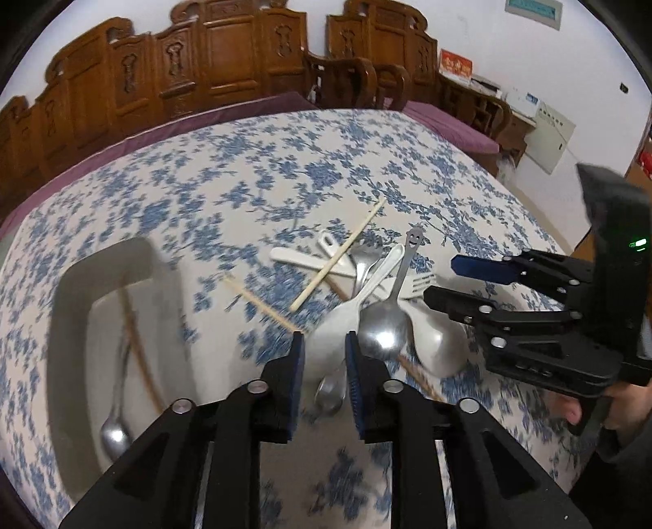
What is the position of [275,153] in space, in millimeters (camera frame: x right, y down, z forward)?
(-77, -190, 348)

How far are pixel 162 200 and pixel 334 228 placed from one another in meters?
0.234

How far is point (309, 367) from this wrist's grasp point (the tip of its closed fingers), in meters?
0.048

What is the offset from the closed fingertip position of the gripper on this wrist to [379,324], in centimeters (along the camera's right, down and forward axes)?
(4.3, 0.3, 6.1)

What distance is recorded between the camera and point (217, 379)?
160 millimetres

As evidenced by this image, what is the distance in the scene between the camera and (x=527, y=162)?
3.780ft

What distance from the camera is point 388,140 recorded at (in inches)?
16.43

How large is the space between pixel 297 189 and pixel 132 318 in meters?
0.235

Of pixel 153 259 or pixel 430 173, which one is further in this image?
pixel 430 173

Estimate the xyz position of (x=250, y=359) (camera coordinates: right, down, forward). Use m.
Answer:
(-0.056, 0.061, 0.172)

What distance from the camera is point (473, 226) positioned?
0.950 feet

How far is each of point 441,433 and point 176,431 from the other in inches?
3.20

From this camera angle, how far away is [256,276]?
0.215 meters

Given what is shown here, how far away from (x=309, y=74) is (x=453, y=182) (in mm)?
946

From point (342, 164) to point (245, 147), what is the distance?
0.168m

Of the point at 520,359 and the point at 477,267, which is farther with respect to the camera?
the point at 477,267

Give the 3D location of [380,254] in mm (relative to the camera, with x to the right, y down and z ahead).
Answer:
(54, -22, 241)

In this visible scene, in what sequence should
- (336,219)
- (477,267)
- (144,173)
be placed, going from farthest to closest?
(144,173) → (336,219) → (477,267)

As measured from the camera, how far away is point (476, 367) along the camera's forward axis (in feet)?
0.585

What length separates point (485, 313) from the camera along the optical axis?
0.122 m

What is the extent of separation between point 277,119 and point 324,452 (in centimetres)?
55.1

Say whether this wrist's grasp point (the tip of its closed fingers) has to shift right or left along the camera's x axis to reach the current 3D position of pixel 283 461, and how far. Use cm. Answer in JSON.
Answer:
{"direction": "left", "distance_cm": 2.8}

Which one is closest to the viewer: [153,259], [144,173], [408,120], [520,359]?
[520,359]

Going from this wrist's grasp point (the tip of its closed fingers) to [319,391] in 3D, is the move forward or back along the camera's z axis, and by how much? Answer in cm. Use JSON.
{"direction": "forward", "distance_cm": 3.2}

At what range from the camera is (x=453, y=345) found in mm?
179

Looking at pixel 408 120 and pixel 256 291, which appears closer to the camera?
pixel 256 291

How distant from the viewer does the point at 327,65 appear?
2.208ft
